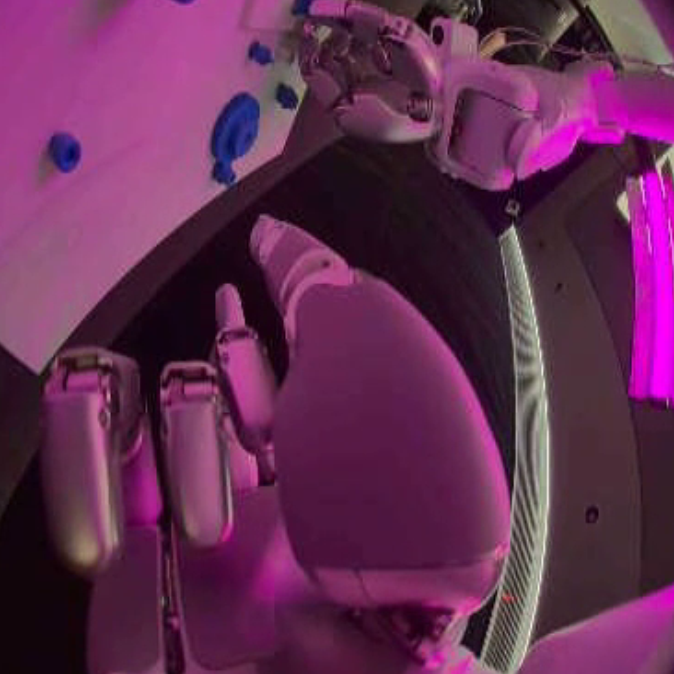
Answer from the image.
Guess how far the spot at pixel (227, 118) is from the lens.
approx. 0.170 m

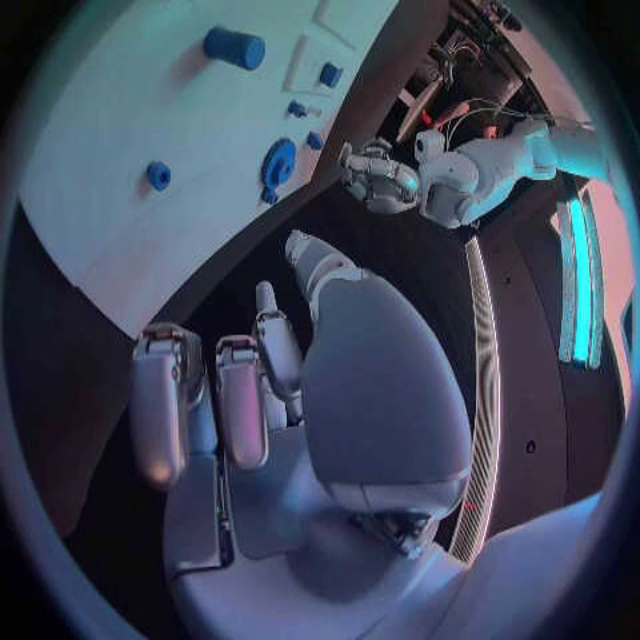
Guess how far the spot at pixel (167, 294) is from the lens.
approx. 0.167 m

